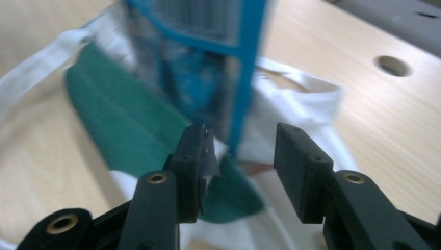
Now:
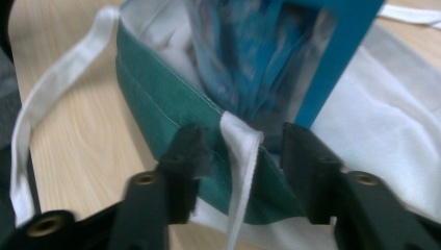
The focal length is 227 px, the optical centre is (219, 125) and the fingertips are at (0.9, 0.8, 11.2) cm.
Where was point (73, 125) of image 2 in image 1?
[21, 147]
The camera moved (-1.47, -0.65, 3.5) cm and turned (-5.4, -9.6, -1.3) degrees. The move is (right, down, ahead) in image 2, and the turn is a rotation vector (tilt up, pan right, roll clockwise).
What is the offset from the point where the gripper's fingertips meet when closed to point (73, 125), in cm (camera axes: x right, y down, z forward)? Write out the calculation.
In image 1: (21, 147)
Lens distortion: small
Without the rotation = (21, 147) rotated by (5.4, 9.6, 1.3) degrees = (80, 121)
Shift in x = 80 − 73 = 7 px, too small to triangulate
Depth by eye ≈ 23.5 cm
Right of the camera ≈ -15.3 cm
Down from the camera ≈ 0.0 cm
From the fingertips = (right, down, depth) − fingertips = (-15.3, 0.0, 23.5) − (0.9, 0.8, 11.2) = (-16.2, -0.8, 12.3) cm
Between the fingers? no
